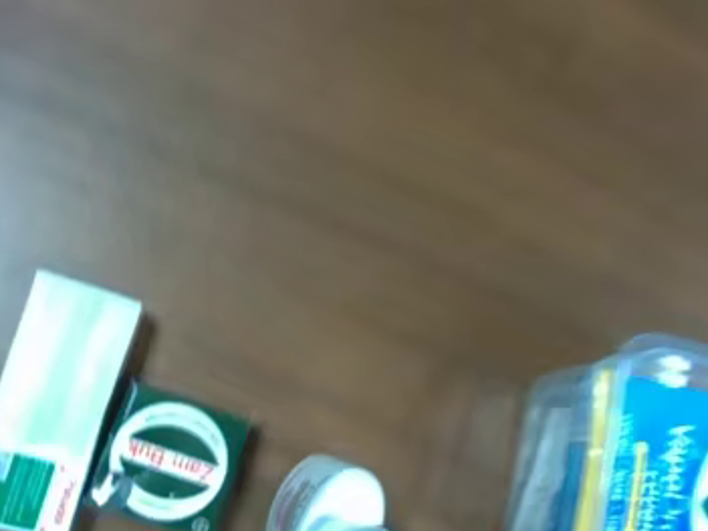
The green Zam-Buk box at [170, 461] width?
0.063 metres

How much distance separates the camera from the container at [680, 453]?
0.316 metres

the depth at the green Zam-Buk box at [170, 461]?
0.318 metres

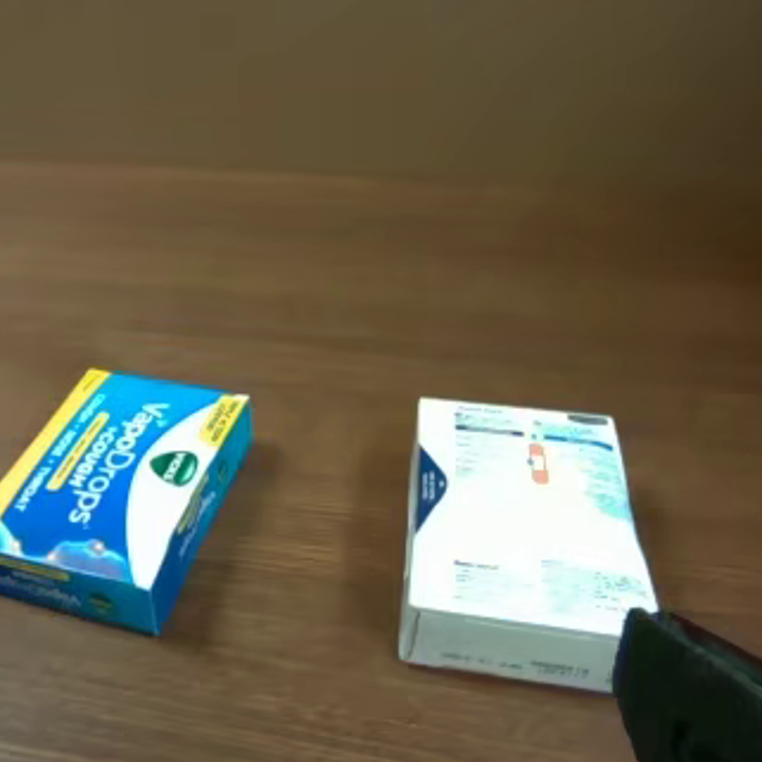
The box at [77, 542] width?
0.081 metres

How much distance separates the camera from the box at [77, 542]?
0.281 metres

